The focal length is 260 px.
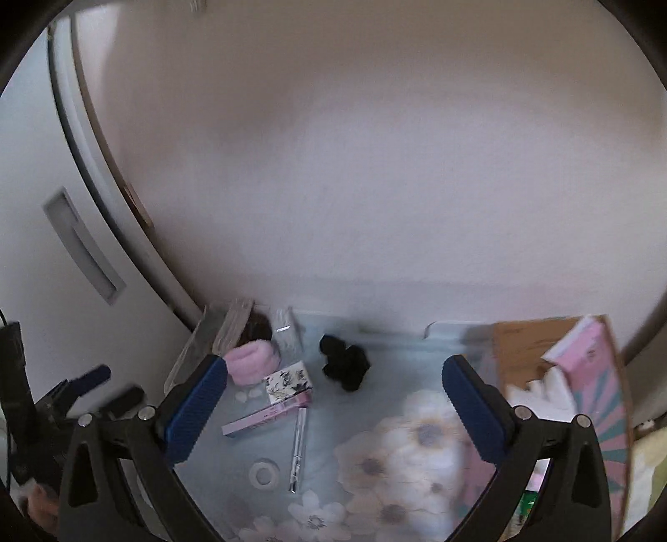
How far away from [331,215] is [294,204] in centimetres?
4.2

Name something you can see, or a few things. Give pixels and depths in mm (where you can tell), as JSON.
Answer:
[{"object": "recessed handle", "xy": [84, 250]}, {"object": "small floral box", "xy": [288, 382], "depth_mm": 336}, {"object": "tape ring", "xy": [264, 474]}, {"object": "white wall", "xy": [375, 188], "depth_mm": 227}, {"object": "pink cardboard box", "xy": [584, 396]}, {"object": "long pink box", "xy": [267, 415], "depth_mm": 305}]

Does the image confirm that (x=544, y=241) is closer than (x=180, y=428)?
No

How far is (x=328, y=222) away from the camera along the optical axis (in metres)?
0.276

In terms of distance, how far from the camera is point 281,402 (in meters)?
0.314

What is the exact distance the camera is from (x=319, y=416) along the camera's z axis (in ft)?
1.009

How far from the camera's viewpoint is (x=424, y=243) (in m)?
0.251

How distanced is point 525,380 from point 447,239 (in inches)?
9.08

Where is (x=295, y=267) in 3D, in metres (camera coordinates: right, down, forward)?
(-0.051, -0.019, 0.337)

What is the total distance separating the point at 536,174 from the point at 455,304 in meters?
0.187

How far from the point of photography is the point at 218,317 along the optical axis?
1.473 ft

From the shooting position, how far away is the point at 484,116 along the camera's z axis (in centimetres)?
14.2

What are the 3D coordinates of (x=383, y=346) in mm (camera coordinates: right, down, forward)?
(73, 95, 367)

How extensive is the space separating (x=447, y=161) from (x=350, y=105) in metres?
0.092

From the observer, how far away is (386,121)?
0.578 feet

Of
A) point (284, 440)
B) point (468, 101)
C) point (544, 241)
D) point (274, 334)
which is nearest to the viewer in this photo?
point (468, 101)

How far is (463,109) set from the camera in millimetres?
144

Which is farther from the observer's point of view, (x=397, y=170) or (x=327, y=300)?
(x=327, y=300)
